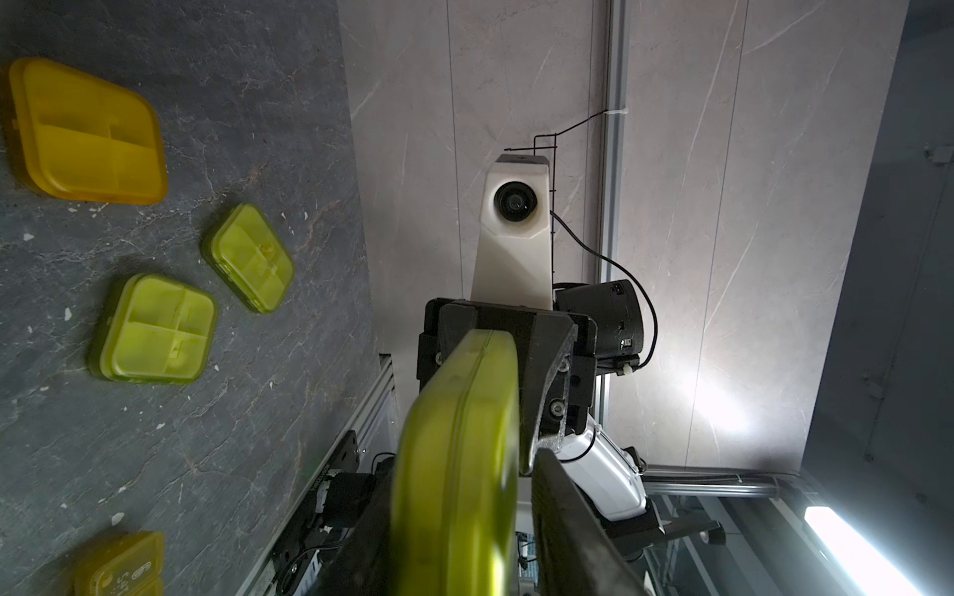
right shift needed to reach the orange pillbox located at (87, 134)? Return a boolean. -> false
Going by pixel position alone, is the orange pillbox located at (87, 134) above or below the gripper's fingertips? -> above
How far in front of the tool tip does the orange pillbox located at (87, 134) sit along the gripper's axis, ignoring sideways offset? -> around 15.3 centimetres
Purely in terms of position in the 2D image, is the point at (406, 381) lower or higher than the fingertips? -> higher
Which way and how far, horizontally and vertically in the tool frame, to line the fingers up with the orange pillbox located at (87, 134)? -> 23.3 centimetres to the left / 7.3 centimetres up
